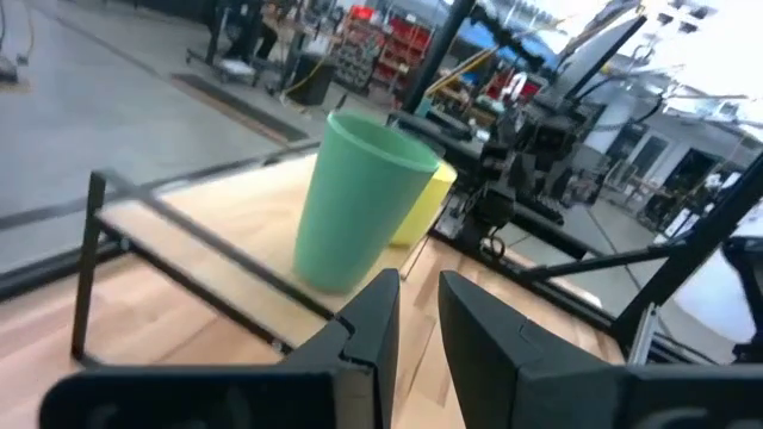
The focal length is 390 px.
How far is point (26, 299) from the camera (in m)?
0.39
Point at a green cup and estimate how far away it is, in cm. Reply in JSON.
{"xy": [374, 165], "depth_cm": 25.1}
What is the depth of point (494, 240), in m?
0.89
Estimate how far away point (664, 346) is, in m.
0.83
